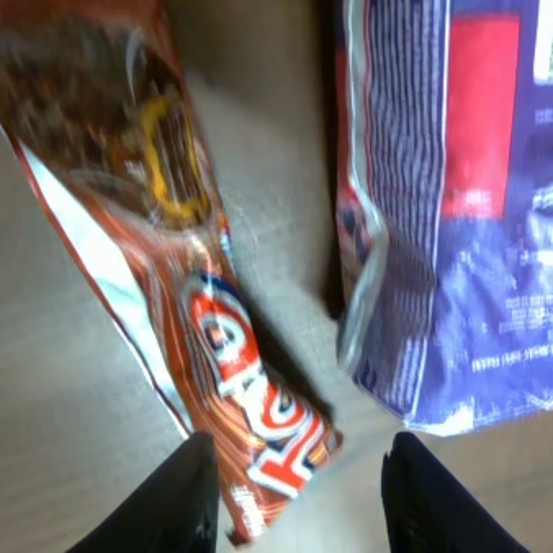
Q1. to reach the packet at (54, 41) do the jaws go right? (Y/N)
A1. N.

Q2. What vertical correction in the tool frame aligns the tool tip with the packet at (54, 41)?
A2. Up 6.7 cm.

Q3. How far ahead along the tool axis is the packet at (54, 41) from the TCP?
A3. 4.4 cm.

